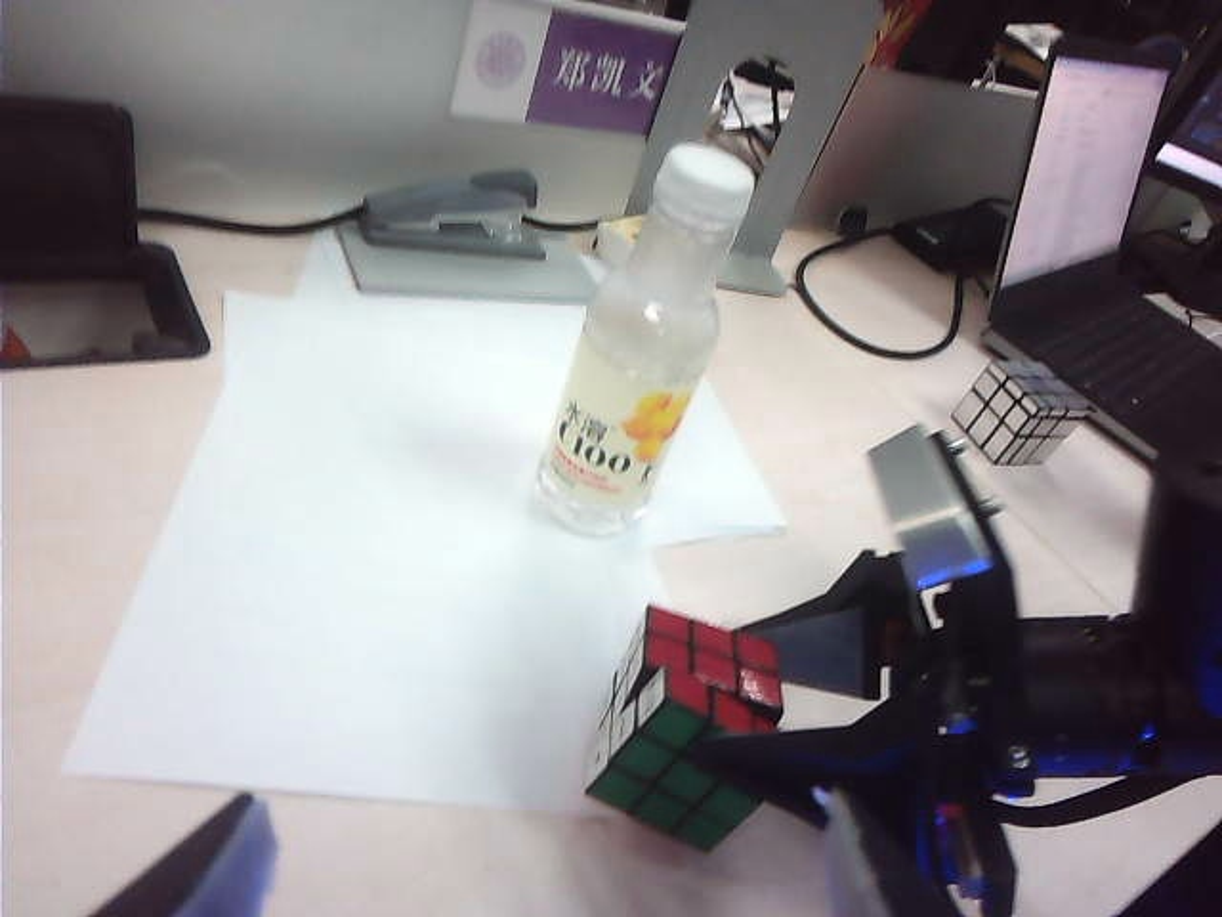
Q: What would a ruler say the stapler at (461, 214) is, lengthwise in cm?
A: 11.4 centimeters
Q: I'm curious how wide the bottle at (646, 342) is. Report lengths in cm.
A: 6.0 centimeters
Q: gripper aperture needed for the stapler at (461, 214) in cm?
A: 4.9 centimeters
